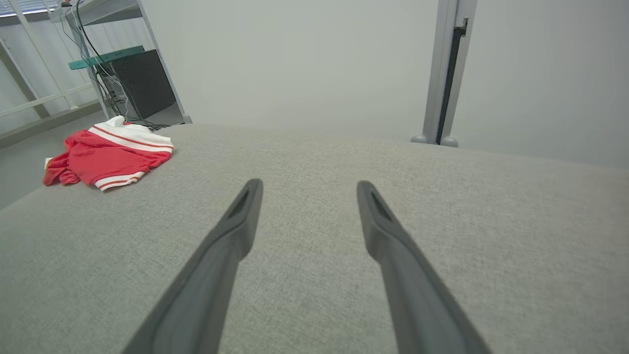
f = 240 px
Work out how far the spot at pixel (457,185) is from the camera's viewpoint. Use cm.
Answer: Looks like 24.9 centimeters.
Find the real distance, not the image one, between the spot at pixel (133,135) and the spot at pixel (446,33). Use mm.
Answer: They're about 616 millimeters apart.
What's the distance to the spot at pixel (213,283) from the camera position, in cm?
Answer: Approximately 6.2 centimeters.
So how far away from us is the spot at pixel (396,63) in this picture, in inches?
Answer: The spot at pixel (396,63) sits about 21.4 inches away.
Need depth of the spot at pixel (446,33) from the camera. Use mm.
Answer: Approximately 473 millimeters.
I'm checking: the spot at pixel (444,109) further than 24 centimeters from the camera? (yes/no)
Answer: yes
